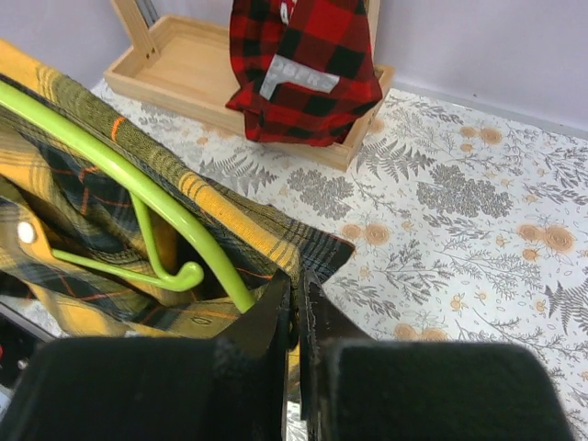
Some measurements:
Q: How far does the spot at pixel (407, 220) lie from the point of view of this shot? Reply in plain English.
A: The spot at pixel (407, 220) sits 0.595 m from the camera.
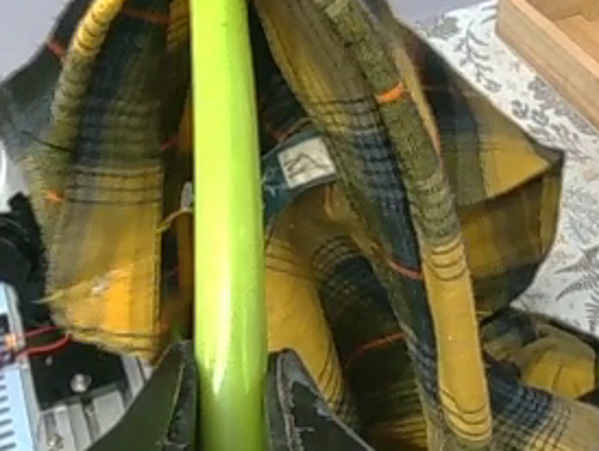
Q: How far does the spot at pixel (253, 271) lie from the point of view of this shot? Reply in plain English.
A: The spot at pixel (253, 271) sits 0.138 m from the camera.
